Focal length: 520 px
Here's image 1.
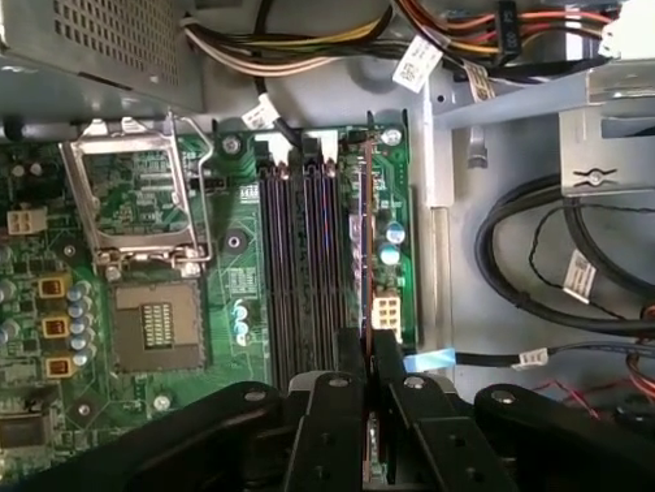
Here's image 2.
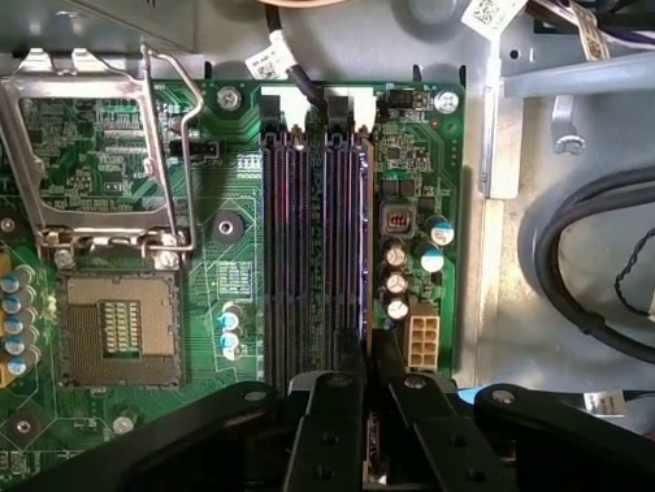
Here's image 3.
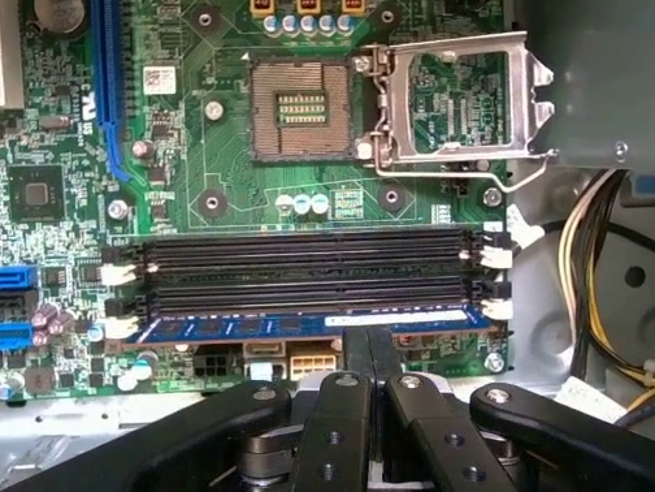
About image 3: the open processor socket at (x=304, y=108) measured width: 4.0 cm
